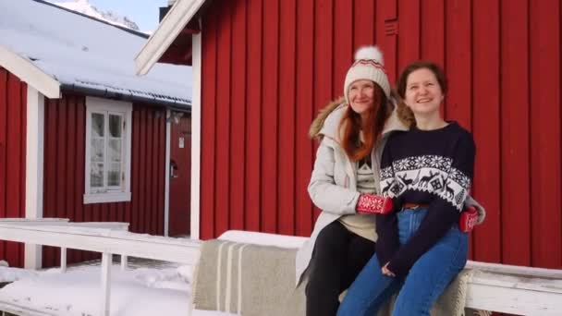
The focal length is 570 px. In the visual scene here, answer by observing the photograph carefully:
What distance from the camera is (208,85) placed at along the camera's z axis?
6176 millimetres

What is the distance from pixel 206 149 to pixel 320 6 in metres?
1.92

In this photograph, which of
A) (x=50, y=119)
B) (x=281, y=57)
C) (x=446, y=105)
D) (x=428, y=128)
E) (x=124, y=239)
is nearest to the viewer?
(x=428, y=128)

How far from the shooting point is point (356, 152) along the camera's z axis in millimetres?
2588

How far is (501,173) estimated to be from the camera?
458 cm

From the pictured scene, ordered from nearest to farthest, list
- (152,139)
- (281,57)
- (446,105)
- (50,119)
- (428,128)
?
(428,128)
(446,105)
(281,57)
(50,119)
(152,139)

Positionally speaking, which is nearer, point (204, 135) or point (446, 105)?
point (446, 105)

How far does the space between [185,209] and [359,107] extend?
31.1ft

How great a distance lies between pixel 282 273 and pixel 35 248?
251 inches

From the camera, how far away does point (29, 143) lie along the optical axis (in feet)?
27.2

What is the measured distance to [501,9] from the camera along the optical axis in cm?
461

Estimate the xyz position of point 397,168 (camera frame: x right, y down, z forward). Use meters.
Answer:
(0.50, 0.05, 2.46)

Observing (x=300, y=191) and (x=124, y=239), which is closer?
(x=124, y=239)

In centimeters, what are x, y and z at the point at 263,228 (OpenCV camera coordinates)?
(-17, 72, 579)

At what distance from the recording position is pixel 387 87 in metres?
2.71

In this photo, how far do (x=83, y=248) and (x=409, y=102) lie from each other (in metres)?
2.84

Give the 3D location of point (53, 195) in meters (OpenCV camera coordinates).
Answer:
(-3.39, 0.56, 8.48)

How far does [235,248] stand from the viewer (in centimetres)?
325

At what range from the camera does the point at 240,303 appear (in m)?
3.17

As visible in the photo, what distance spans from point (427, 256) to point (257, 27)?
414cm

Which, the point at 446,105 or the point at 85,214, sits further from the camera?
the point at 85,214

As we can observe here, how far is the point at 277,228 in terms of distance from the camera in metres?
5.68

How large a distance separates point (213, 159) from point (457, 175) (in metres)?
4.07
